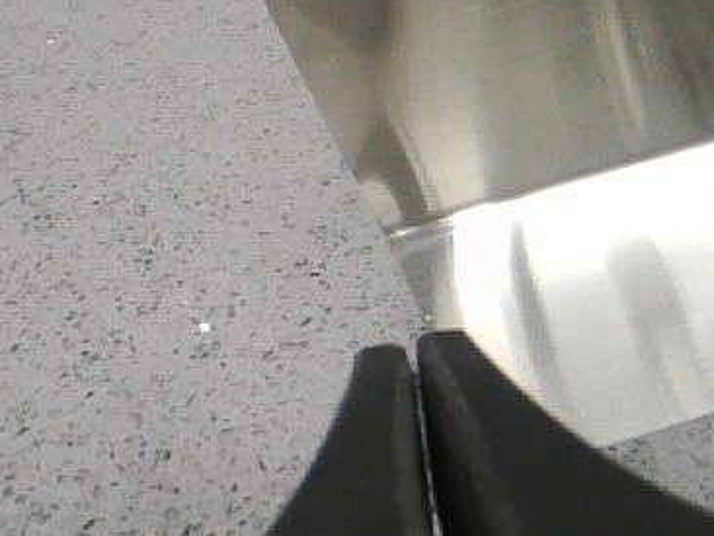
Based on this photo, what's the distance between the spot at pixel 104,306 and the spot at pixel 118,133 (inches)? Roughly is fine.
3 in

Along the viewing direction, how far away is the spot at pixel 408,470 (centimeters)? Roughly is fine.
9 cm

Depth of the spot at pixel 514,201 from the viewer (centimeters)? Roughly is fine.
58 cm

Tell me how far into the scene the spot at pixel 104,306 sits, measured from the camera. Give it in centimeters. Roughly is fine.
23 cm

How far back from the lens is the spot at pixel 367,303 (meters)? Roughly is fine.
0.22 m

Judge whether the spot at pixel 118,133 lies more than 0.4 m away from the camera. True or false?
false

